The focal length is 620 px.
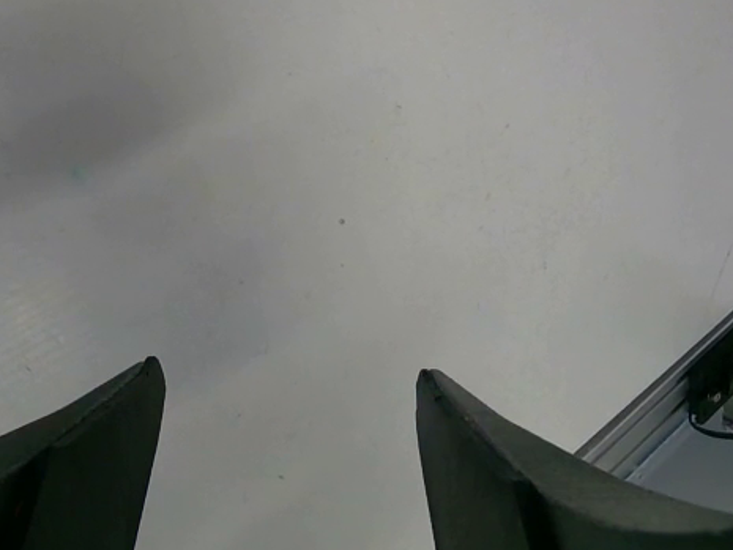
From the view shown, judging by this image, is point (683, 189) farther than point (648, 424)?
No

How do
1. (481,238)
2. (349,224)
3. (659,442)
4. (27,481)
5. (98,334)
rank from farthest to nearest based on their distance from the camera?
(659,442), (481,238), (349,224), (98,334), (27,481)

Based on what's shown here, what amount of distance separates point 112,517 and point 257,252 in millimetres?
190

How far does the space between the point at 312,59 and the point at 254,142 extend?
4.7 cm

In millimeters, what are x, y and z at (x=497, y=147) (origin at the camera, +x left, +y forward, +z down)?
(-75, 371, -74)

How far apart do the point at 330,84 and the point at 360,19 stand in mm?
33

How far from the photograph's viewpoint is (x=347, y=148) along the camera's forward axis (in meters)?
0.307

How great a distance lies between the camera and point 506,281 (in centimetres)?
40.6

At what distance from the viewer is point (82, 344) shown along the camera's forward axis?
0.249 m

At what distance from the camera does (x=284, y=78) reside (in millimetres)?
278

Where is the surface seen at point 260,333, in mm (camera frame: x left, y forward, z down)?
(52, 302, 29)

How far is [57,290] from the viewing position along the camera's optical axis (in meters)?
0.239

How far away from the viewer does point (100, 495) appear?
0.337ft

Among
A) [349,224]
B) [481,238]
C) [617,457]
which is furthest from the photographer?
[617,457]

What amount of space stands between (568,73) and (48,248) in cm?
31.4

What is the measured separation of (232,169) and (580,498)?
8.98 inches

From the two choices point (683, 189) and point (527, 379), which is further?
point (683, 189)

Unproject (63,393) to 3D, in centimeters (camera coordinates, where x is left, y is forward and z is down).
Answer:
(12.9, 24.9, 5.0)

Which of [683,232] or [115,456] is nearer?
[115,456]

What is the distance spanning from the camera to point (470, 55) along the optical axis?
341 mm

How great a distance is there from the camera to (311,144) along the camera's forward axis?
0.295m

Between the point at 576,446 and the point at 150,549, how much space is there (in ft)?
1.160

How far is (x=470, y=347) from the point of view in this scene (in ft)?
1.314
